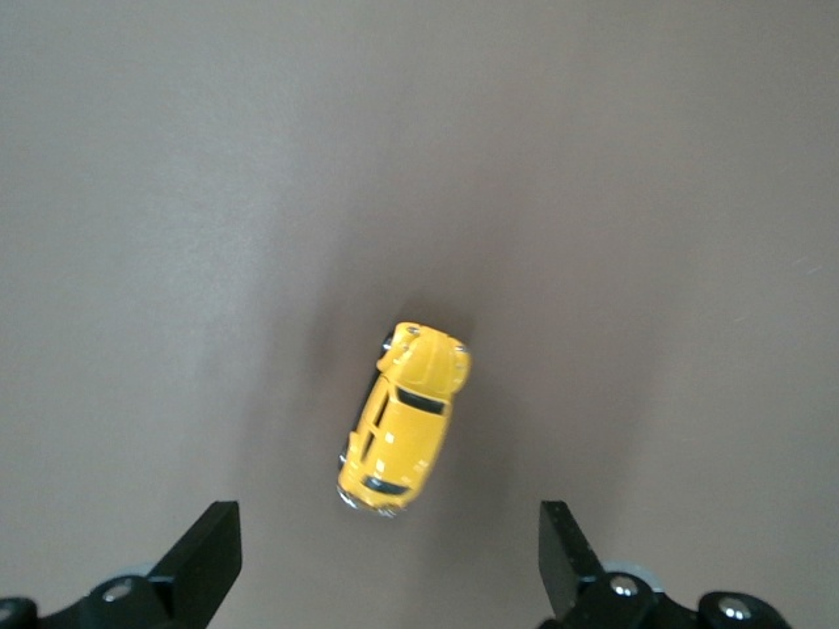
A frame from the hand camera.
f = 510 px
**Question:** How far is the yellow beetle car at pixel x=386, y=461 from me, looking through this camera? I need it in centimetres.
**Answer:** Approx. 26.8 centimetres.

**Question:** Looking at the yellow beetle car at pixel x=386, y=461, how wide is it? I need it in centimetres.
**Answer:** Approx. 4.8 centimetres.

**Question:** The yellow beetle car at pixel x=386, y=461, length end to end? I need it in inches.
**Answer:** Approx. 4.2 inches.

